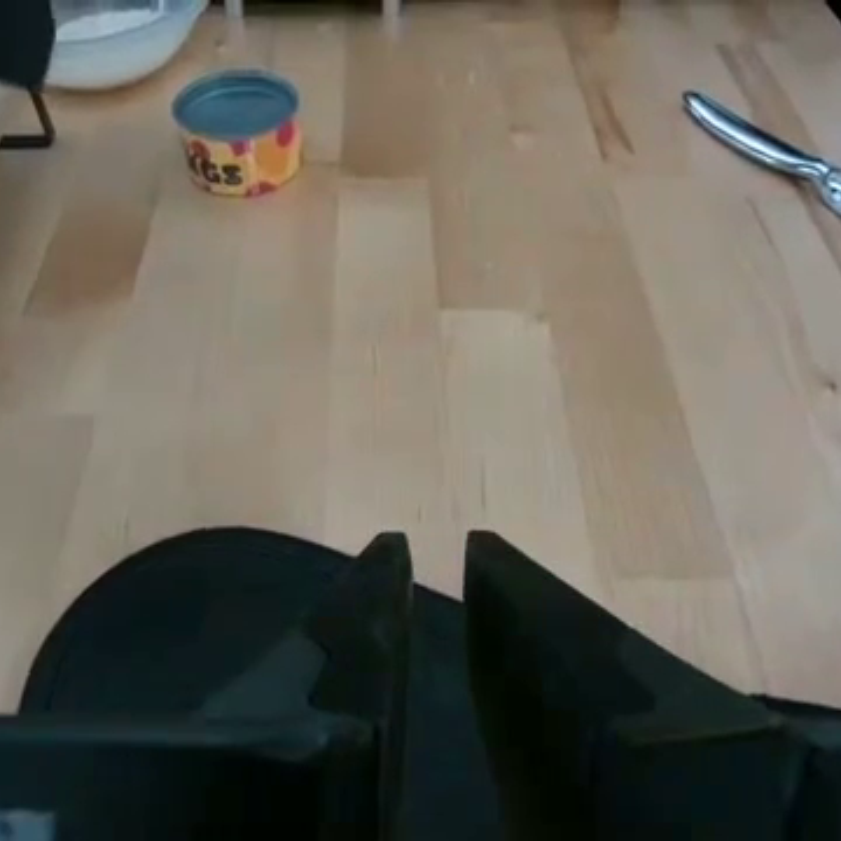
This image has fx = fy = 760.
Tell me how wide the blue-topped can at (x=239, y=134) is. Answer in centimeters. Around 5.7 centimeters across.
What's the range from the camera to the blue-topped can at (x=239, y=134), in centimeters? Maybe 36.7 centimeters.
